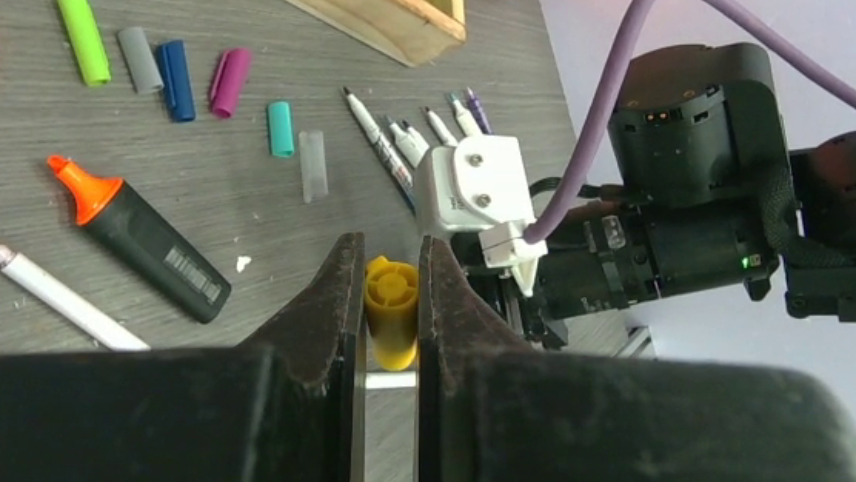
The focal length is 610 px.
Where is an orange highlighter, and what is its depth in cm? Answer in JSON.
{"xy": [116, 214], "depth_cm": 25.0}
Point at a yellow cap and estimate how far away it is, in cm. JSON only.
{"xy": [390, 281], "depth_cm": 12.2}
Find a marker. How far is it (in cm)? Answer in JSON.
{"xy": [14, 265], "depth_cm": 22.4}
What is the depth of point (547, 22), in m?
0.759
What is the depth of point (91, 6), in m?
0.280
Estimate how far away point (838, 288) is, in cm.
24.8
